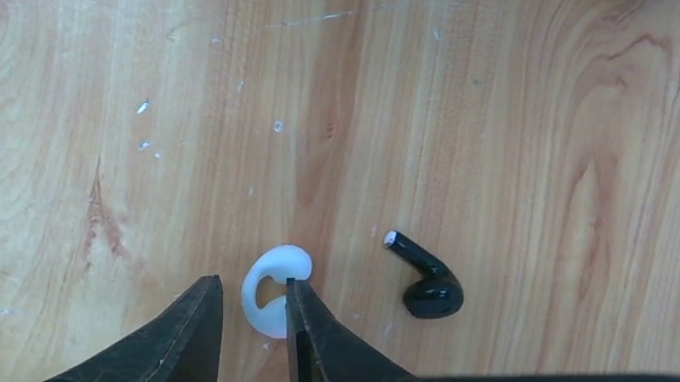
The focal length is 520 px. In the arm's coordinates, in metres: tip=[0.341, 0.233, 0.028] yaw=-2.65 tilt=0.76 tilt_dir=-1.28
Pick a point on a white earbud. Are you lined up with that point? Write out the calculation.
White earbud: pixel (285, 263)
Where the gripper would land if lowered vertically: (248, 283)
Gap right in the image ≈ 0.011 m
Gap up in the image ≈ 0.006 m
Image right, in the arm's axes = (cos(yaw), sin(yaw)) = (cos(-2.65), sin(-2.65)) = (-0.882, -0.472)
Image up, in the arm's axes = (-sin(yaw), cos(yaw)) = (0.472, -0.882)
Move = gap right * image right + gap up * image up = 0.011 * (-0.882, -0.472) + 0.006 * (0.472, -0.882) = (-0.007, -0.010) m
Target = tip + move = (0.341, 0.233) + (-0.007, -0.010) = (0.334, 0.223) m
Distance to move = sqrt((-0.007)^2 + (-0.010)^2) = 0.012 m
Lined up (within 0.02 m)? 0.012 < 0.02, so yes
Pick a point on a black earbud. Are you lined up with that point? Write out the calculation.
Black earbud: pixel (435, 297)
Where the gripper would land if lowered vertically: (248, 283)
Gap right in the image ≈ 0.058 m
Gap up in the image ≈ -0.006 m
Image right, in the arm's axes = (cos(yaw), sin(yaw)) = (cos(-2.65), sin(-2.65)) = (-0.882, -0.472)
Image up, in the arm's axes = (-sin(yaw), cos(yaw)) = (0.472, -0.882)
Move = gap right * image right + gap up * image up = 0.058 * (-0.882, -0.472) + (-0.006) * (0.472, -0.882) = (-0.054, -0.022) m
Target = tip + move = (0.341, 0.233) + (-0.054, -0.022) = (0.287, 0.211) m
Distance to move = sqrt((-0.054)^2 + (-0.022)^2) = 0.058 m
Lined up (within 0.02 m)? 0.058 >= 0.02, so no
